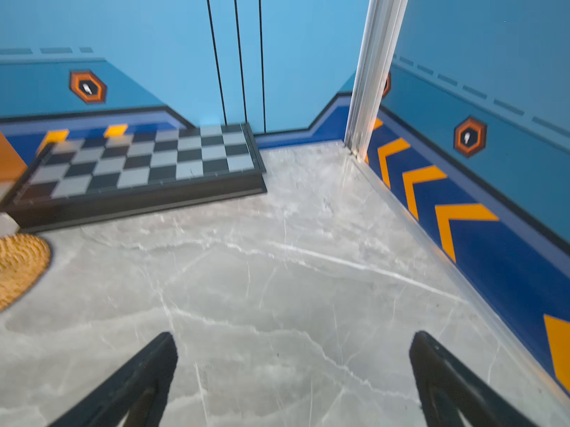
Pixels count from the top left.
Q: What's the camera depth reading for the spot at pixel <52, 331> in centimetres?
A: about 23.2 cm
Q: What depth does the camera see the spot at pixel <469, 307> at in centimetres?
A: about 25.1 cm
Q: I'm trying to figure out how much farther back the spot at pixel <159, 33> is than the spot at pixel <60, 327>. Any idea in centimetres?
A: about 10.3 cm
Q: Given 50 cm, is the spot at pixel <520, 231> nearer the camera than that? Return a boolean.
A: true
